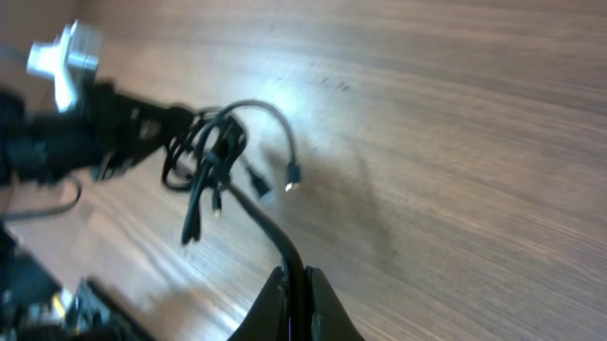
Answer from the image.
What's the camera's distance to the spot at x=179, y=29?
57.4 cm.

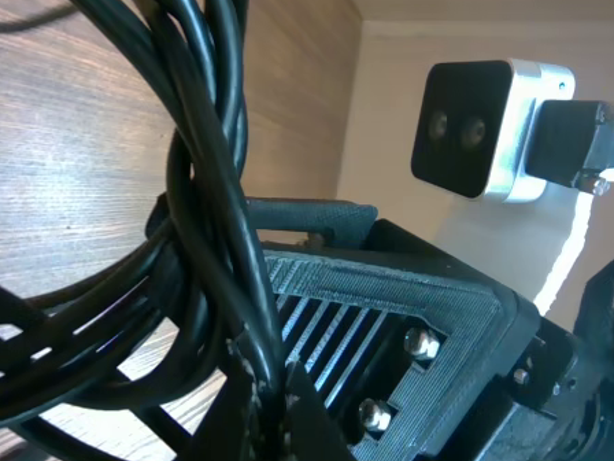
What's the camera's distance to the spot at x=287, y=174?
68.5 cm.

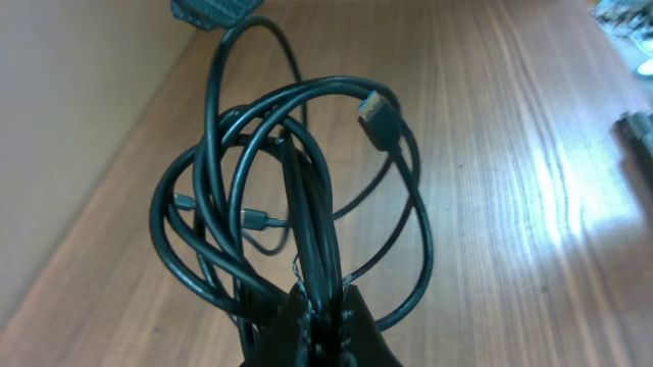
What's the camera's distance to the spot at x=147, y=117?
56.1 cm.

